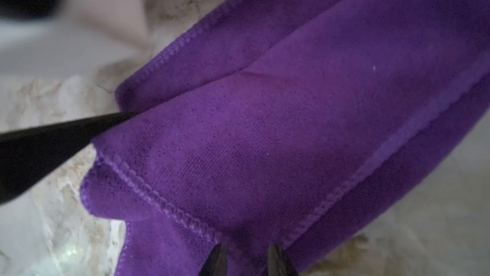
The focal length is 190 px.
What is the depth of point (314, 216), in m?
0.094
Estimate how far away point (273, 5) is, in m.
0.104
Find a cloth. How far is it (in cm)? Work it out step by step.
Pixel: (274, 123)
Edges: (210, 12), (369, 223)
Apparent size = √((369 − 210)² + (223 − 12)²) = 264 px
Actual size ≈ 13.6 cm
Distance from the camera = focal length × actual size ÷ apparent size = 190 × 13.6 ÷ 264 = 9.8 cm
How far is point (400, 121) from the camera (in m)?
0.087
